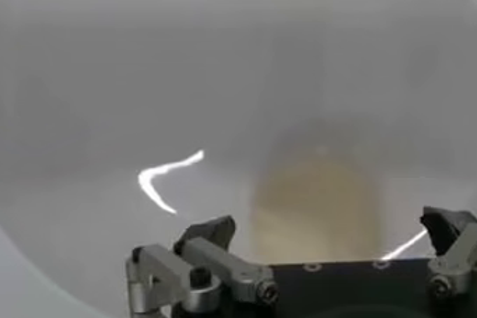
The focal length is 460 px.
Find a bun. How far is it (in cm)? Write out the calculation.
Position in the image: (316, 199)
Opposite edges: (250, 210), (378, 203)
Size in the image = sqrt((378 - 250)^2 + (210 - 203)^2) = 128 px
Real size ≈ 7.9 cm
Distance = focal length * real size / size in the image = 460 * 7.9 / 128 = 28.4 cm
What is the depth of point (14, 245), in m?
0.261
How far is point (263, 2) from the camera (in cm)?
27.2
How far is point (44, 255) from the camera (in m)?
0.263
